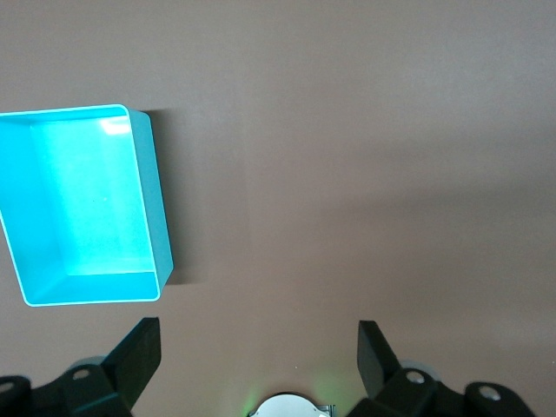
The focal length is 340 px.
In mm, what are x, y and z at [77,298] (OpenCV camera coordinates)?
(-356, 151, 586)

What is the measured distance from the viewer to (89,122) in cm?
59.7

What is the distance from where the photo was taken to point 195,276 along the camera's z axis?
66.8 cm

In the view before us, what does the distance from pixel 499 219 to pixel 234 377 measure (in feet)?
2.047

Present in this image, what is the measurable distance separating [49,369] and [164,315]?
0.989ft

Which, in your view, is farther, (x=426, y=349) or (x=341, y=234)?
(x=426, y=349)

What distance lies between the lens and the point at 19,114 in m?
0.499

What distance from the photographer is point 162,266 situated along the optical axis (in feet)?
1.960

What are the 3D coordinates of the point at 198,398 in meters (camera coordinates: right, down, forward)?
(-0.183, 0.414, 0.743)

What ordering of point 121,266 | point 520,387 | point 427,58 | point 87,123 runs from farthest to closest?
point 520,387
point 121,266
point 87,123
point 427,58

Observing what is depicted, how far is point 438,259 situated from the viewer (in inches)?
25.46

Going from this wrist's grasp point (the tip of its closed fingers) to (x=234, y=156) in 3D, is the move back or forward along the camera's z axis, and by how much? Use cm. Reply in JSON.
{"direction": "forward", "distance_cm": 44.2}

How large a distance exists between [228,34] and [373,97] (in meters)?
0.264

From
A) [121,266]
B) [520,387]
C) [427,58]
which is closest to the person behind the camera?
[427,58]

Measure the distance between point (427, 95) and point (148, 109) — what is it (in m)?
0.484

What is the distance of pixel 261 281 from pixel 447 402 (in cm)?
58.0

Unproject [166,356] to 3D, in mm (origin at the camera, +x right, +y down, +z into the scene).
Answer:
(-245, 309, 717)

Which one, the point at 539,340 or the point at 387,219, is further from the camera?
the point at 539,340

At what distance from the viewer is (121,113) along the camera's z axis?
562 mm

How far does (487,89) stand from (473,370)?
1.858ft

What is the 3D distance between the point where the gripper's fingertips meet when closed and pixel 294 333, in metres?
0.564

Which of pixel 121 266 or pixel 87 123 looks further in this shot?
pixel 121 266

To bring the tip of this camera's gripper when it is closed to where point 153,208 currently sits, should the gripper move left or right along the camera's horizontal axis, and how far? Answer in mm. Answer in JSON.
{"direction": "left", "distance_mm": 206}

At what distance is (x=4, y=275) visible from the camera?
0.677 metres

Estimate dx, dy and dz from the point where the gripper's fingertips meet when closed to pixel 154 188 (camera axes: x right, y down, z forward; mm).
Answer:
(-210, -104, 420)

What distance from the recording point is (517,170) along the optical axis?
0.601m

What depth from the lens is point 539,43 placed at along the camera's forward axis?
0.548m
